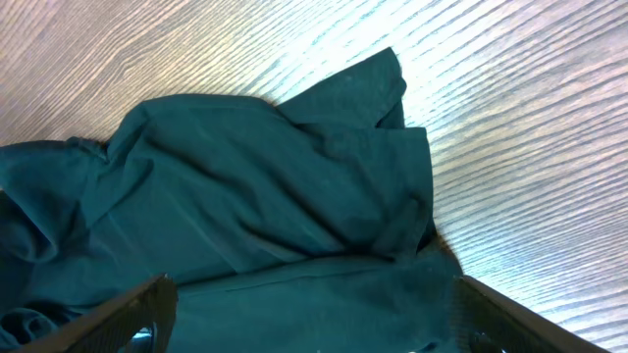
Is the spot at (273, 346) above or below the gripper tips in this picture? below
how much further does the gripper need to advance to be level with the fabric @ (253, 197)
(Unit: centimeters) 19.8 centimeters
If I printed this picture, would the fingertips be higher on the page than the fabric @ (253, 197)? no
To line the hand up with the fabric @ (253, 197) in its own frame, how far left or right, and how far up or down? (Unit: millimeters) 57 millimeters left, 76 millimeters down
